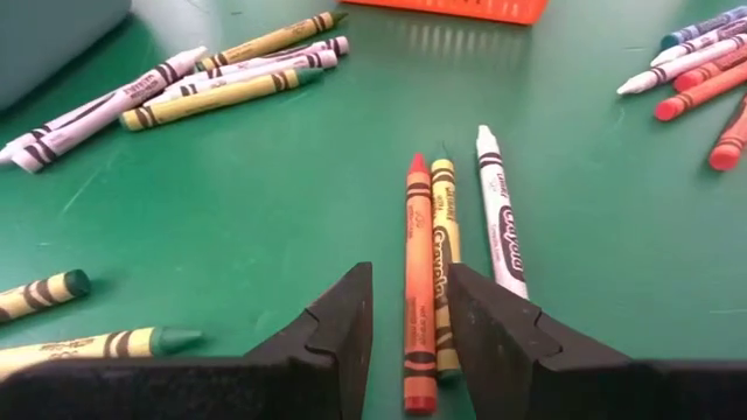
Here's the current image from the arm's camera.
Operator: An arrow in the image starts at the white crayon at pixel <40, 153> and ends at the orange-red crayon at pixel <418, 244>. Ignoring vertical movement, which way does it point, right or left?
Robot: right
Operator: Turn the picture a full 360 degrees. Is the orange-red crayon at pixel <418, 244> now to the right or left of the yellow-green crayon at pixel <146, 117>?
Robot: right
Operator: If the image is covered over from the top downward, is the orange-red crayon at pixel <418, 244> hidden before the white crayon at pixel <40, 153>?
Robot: no
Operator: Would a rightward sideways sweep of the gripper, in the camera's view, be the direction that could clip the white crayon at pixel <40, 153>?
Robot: no
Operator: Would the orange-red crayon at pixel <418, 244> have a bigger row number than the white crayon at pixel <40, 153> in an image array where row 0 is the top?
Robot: yes
